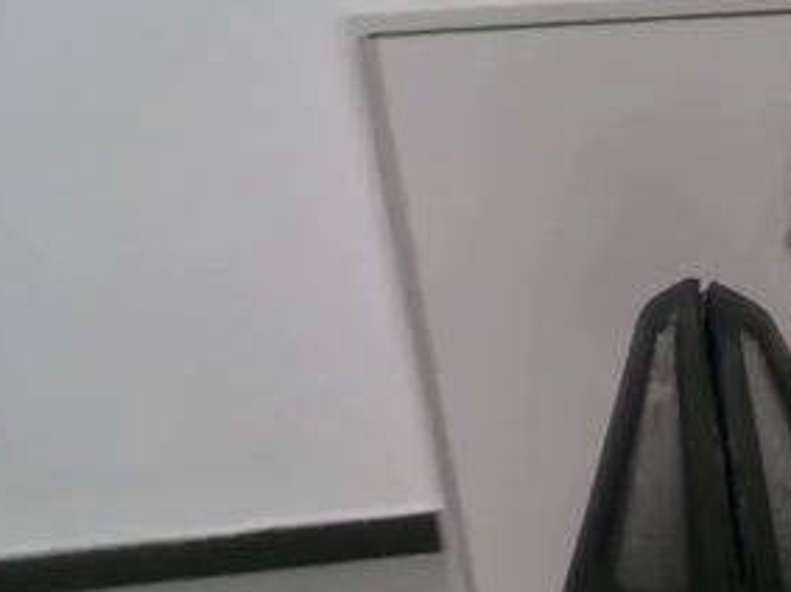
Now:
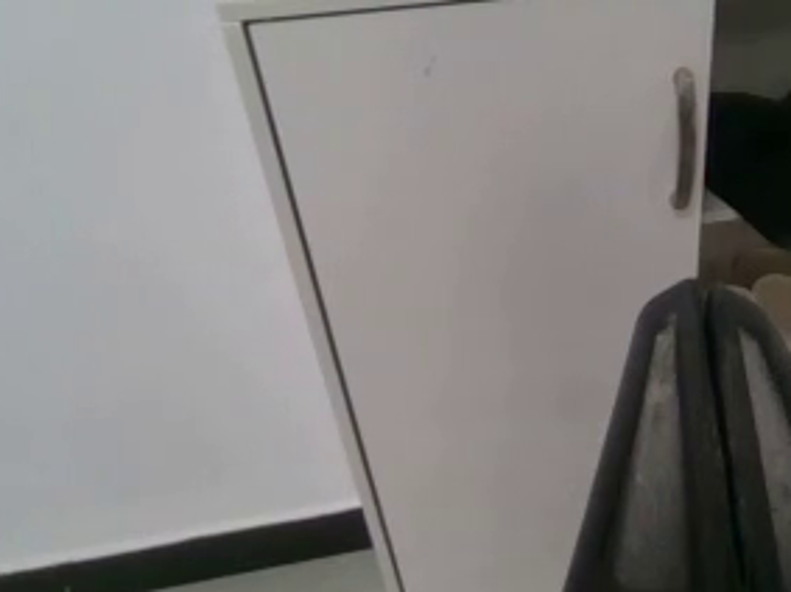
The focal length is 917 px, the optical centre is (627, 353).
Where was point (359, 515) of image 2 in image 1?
[435, 518]
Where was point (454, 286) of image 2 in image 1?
[555, 310]
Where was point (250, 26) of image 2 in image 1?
[373, 39]
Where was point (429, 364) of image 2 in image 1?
[523, 386]
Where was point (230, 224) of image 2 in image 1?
[332, 224]
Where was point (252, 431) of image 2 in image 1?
[338, 428]
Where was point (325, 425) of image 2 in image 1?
[409, 428]
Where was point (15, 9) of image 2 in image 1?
[143, 4]
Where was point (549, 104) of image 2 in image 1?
[670, 131]
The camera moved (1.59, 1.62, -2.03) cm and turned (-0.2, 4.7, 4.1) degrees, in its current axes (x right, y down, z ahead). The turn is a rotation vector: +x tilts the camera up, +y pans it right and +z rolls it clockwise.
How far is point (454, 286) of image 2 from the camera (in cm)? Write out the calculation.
Same point in image 1: (555, 310)
Lens distortion: small
Without the rotation = (555, 310) rotated by (0.2, -4.7, -4.1) degrees = (476, 314)
Disparity in y = 314 - 286 = 28 px
Pixels from centre = 314 - 353 = -39 px
Depth = (focal length * move down - pixels from centre * move ahead) / disparity = (917 * 1.62 - (-39) * (-2.03)) / 28 = (1485.54 - 79.17) / 28 = 1406.37 / 28 = 50.2 cm
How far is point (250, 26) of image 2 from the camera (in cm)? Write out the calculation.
Same point in image 1: (373, 39)
Lens distortion: small
Without the rotation = (373, 39) rotated by (0.2, -4.7, -4.1) degrees = (267, 49)
Disparity in y = 49 - 26 = 23 px
Pixels from centre = 49 - 353 = -304 px
Depth = (focal length * move down - pixels from centre * move ahead) / disparity = (917 * 1.62 - (-304) * (-2.03)) / 23 = (1485.54 - 617.12) / 23 = 868.42 / 23 = 37.8 cm
